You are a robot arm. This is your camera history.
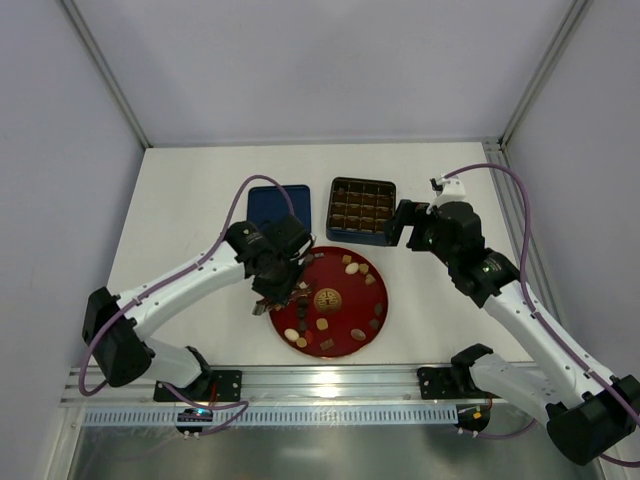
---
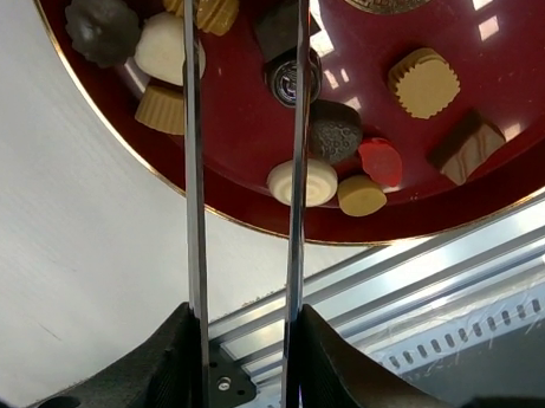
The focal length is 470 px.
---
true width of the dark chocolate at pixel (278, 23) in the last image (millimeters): 19
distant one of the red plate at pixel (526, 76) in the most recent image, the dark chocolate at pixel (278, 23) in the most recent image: red plate
